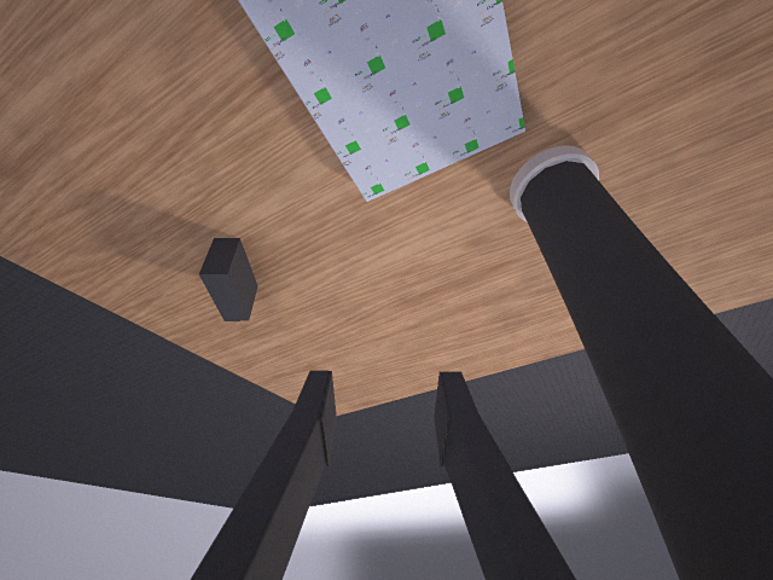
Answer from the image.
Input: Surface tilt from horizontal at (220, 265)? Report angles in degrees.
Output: 90
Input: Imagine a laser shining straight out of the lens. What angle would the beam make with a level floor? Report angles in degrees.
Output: 41
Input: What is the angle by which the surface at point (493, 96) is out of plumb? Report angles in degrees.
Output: 90
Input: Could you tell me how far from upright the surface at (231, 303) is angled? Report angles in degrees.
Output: 90
